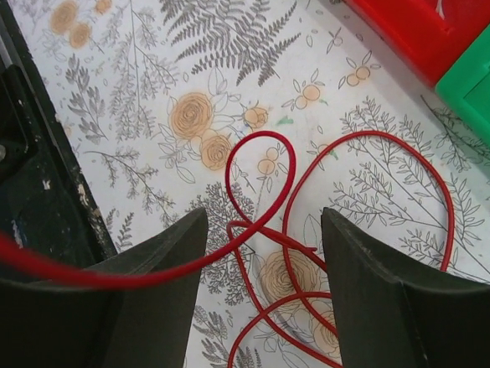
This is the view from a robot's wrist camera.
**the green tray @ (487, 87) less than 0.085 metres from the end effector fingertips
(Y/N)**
N

